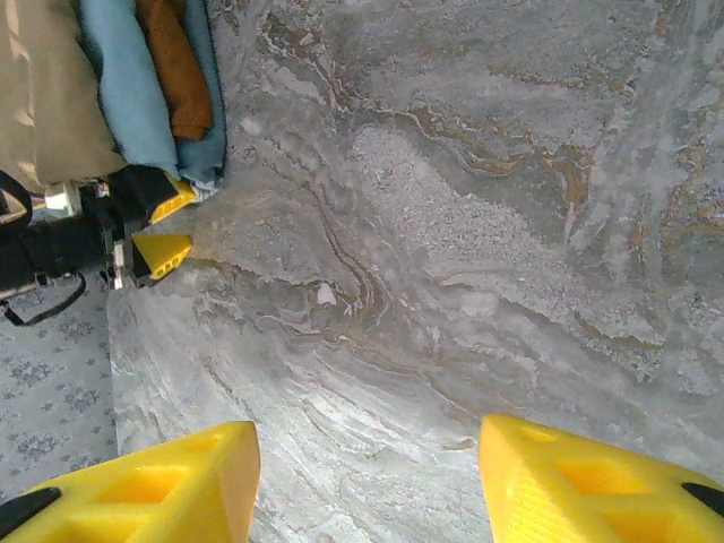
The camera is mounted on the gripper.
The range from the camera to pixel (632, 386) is 8.3 inches.
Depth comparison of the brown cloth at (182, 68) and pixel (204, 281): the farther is pixel (204, 281).
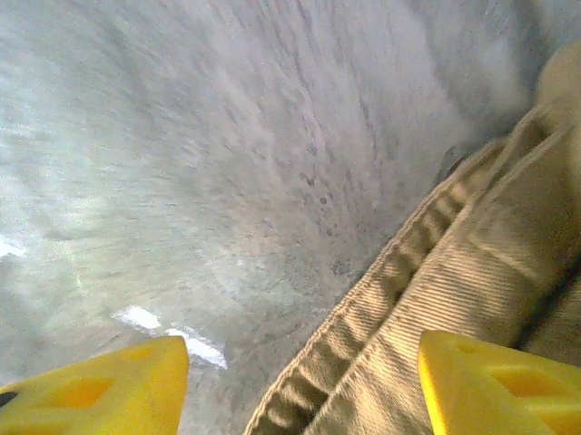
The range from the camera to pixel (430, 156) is 5.1 inches.
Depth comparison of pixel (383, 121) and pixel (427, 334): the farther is pixel (383, 121).
